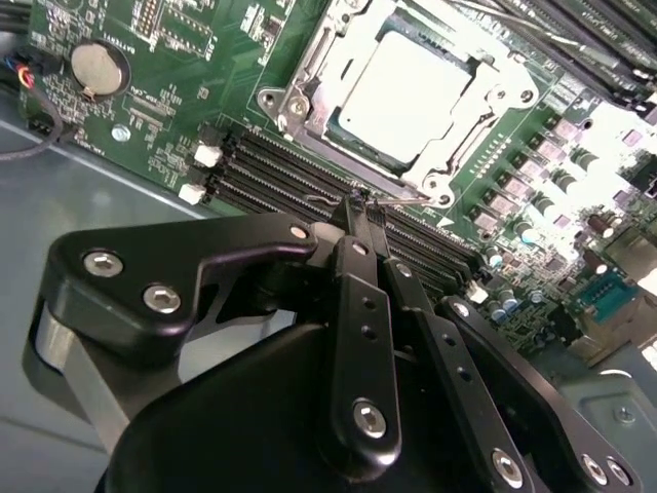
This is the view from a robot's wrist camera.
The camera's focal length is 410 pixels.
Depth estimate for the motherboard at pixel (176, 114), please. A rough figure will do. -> About 179mm.
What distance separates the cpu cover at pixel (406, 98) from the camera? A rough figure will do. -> Around 165mm.
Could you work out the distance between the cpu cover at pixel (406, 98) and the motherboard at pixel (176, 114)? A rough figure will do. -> The distance is about 100mm.
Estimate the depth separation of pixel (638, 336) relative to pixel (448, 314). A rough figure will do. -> Around 86mm deeper.
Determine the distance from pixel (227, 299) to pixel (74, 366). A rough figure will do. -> It's about 37mm.
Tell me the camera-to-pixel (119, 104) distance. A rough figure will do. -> That's 177mm.
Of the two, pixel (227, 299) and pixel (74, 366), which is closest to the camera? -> I'd say pixel (74, 366).
